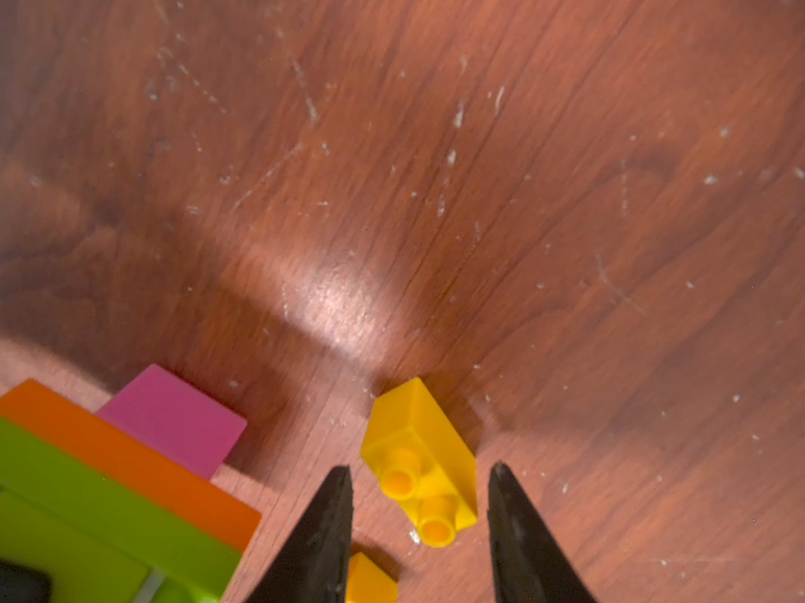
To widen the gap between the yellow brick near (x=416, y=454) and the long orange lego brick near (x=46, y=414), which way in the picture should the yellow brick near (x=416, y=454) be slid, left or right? Right.
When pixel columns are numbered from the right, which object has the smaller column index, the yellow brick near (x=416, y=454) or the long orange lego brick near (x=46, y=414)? The yellow brick.
